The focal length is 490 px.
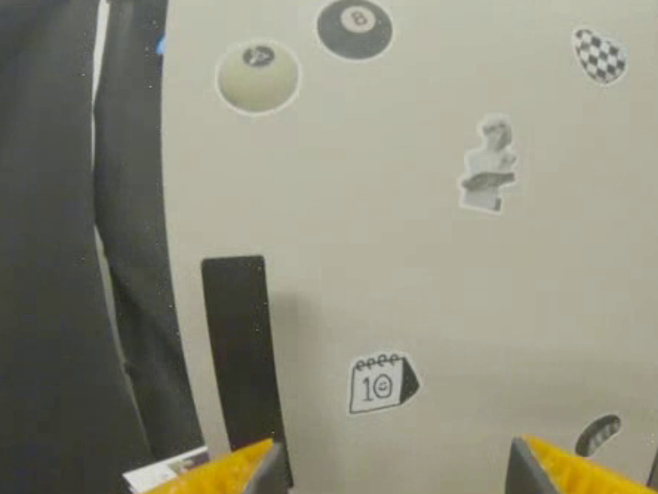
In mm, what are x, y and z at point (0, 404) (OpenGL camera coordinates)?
(-770, -390, -875)

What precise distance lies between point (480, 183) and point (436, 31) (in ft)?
0.323

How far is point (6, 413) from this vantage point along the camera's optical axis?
88.1cm

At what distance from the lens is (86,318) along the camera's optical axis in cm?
104.8

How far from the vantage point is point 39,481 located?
0.891m

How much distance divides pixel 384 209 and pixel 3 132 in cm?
108.4

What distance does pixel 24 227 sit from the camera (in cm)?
95.9

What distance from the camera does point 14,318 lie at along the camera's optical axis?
92.8cm

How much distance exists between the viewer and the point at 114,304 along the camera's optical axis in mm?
1120

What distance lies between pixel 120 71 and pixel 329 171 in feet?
3.590

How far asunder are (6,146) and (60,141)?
0.139m

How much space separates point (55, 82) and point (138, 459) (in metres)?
1.087

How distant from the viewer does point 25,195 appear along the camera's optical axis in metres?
0.962

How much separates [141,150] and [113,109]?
0.559ft

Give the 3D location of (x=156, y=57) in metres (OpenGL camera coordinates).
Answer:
(-0.424, 0.523, -1.038)

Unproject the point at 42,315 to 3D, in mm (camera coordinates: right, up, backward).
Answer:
(-669, -167, -976)

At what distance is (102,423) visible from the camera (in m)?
1.026

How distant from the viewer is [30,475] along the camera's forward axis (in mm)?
883
